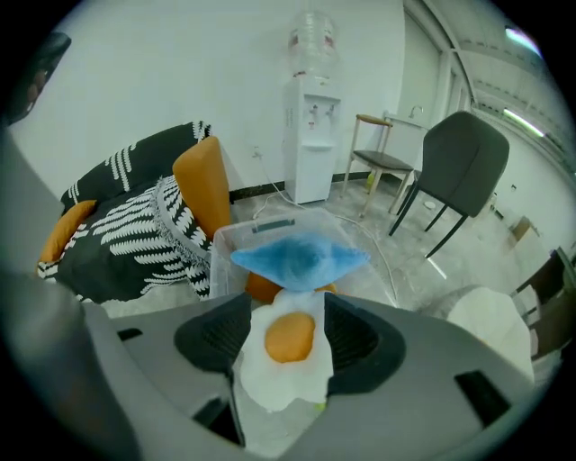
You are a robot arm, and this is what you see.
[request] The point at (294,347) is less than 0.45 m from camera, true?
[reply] yes
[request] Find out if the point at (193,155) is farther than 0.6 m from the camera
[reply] no
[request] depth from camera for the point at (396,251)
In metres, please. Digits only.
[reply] 0.72
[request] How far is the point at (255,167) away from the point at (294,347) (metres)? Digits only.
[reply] 1.08
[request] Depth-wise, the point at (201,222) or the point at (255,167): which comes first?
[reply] point at (201,222)
